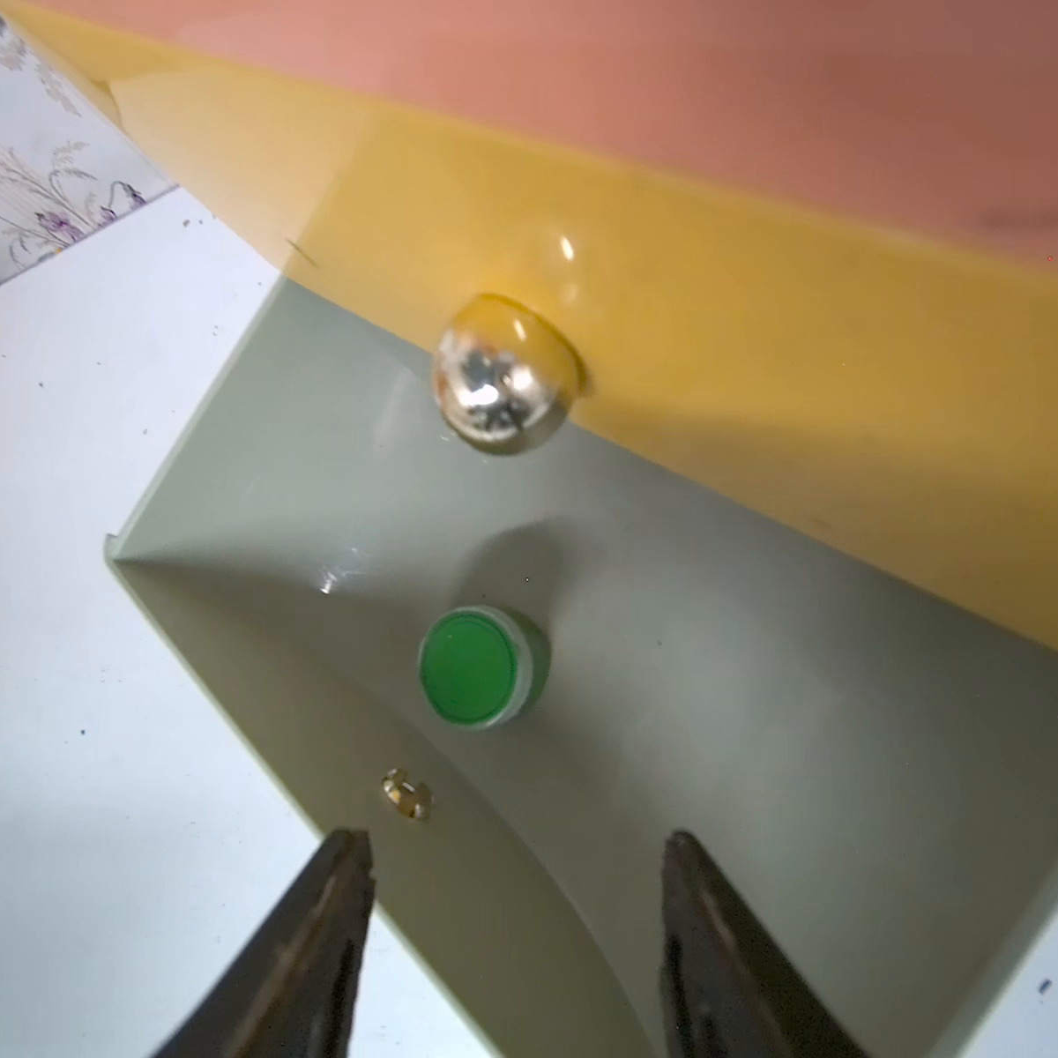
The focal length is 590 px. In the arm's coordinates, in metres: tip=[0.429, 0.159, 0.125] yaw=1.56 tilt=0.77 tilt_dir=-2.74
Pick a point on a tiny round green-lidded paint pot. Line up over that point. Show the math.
Tiny round green-lidded paint pot: pixel (476, 666)
Spot straight below the gripper: (628, 762)
Gap right in the picture ≈ -0.034 m
Gap up in the picture ≈ 0.030 m
Picture right, in the arm's axes = (cos(yaw), sin(yaw)) = (cos(1.56), sin(1.56)) = (0.011, 1.000)
Picture up, in the arm's axes = (-sin(yaw), cos(yaw)) = (-1.000, 0.011)
Move = gap right × picture right + gap up × picture up = -0.034 × (0.011, 1.000) + 0.030 × (-1.000, 0.011) = (-0.030, -0.034) m
Target = tip + move = (0.429, 0.159) + (-0.030, -0.034) = (0.399, 0.125) m
Distance to move = √((-0.030)² + (-0.034)²) = 0.045 m
Lined up before moving (within 0.02 m)? 0.045 ≥ 0.02, so no
